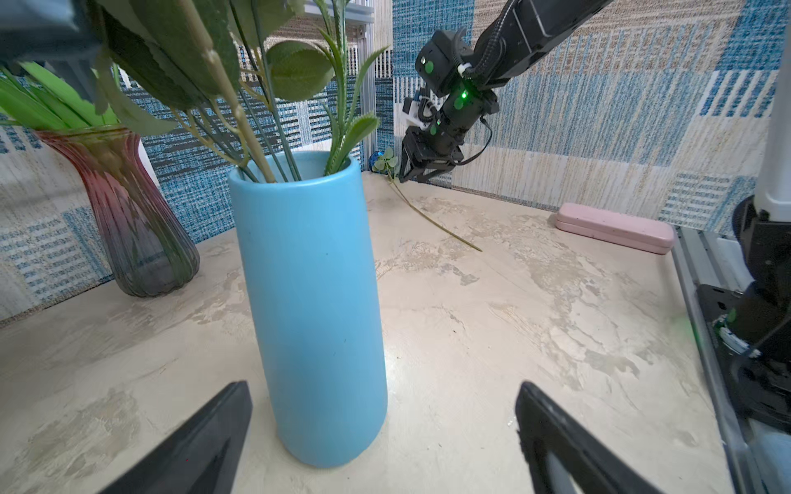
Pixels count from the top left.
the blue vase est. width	7.8 cm
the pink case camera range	48.0 cm
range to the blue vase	15.4 cm
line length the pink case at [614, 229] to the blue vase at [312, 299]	55.4 cm
